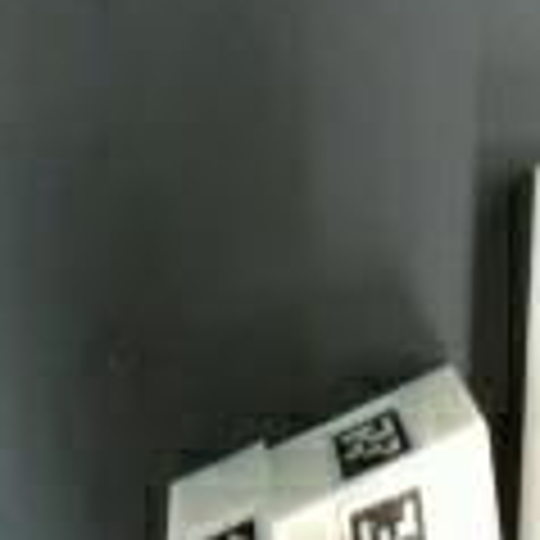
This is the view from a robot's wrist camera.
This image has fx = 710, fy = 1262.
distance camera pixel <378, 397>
22.7 centimetres
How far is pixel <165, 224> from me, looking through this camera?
21.4 centimetres
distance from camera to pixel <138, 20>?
20.4 centimetres
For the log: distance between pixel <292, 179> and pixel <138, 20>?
5.2 centimetres
